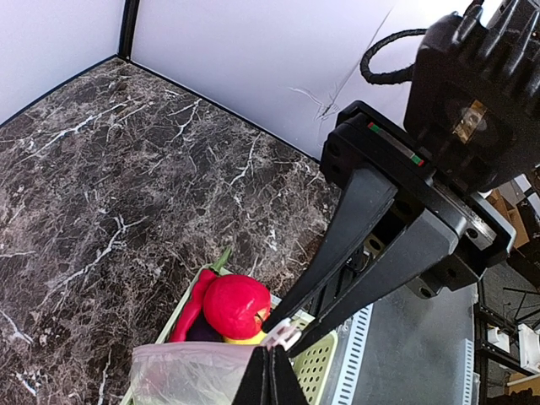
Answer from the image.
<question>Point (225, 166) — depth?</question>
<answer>57.7 cm</answer>
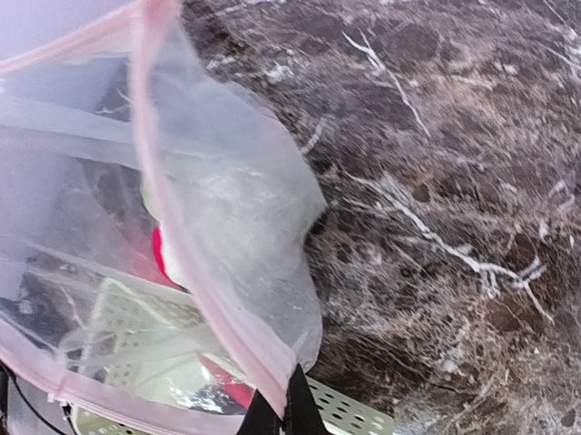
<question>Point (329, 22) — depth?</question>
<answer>33.2 cm</answer>
